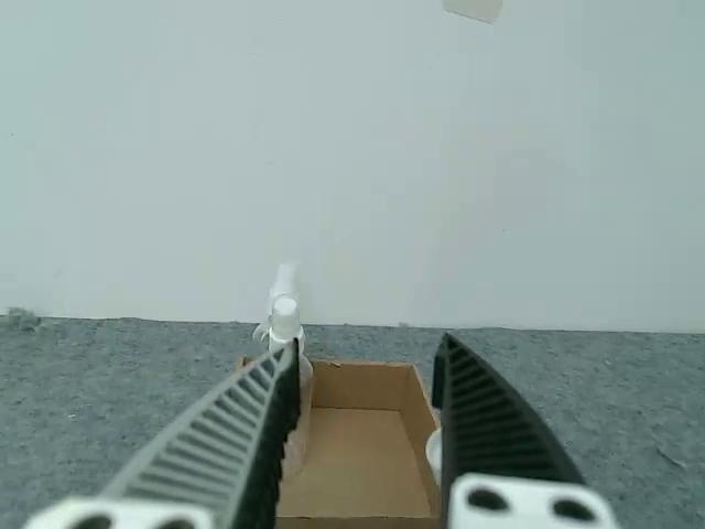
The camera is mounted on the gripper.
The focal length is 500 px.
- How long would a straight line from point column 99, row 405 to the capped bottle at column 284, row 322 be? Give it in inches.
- About 8.4 in, straight-line.
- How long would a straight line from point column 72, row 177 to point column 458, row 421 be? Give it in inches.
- About 20.8 in, straight-line.
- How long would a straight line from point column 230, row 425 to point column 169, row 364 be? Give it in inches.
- About 18.2 in, straight-line.
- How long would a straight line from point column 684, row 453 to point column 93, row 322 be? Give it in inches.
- About 25.8 in, straight-line.
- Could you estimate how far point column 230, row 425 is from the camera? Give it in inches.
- About 3.7 in from the camera.
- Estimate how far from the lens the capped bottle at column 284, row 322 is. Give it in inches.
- The depth is 14.7 in.
